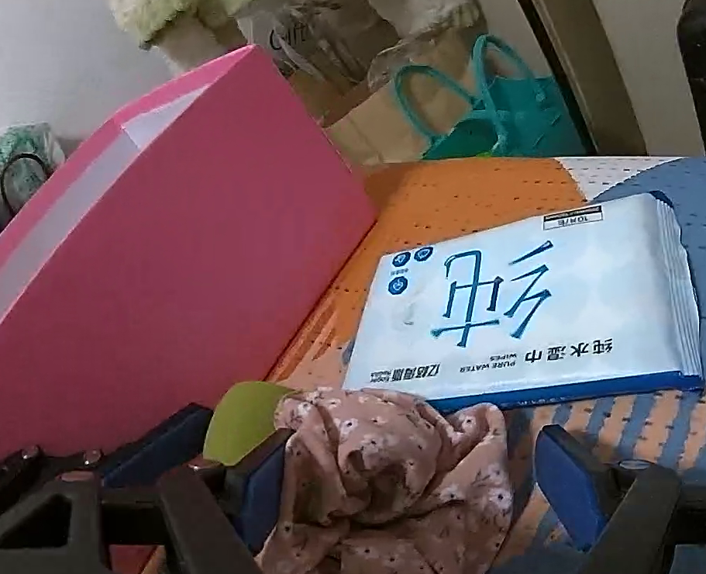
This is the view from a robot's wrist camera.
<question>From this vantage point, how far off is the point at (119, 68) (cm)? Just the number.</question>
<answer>133</answer>
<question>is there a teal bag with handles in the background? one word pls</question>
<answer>yes</answer>
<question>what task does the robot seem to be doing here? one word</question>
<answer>tidying</answer>
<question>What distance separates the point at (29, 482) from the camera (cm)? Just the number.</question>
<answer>17</answer>
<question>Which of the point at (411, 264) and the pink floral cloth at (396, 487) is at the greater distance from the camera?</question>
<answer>point at (411, 264)</answer>
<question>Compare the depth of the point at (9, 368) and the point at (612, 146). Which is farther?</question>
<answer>point at (612, 146)</answer>
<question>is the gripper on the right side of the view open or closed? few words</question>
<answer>open, jaws apart</answer>
